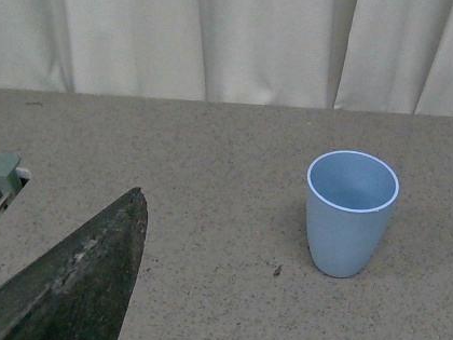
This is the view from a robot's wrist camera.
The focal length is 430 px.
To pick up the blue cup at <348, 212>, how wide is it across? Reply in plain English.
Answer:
The physical width of the blue cup at <348, 212> comes out to 7.2 cm.
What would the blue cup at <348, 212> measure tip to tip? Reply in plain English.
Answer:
At full length, the blue cup at <348, 212> measures close to 11.5 cm.
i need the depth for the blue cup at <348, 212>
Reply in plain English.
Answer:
The range from the camera to the blue cup at <348, 212> is 34.3 cm.
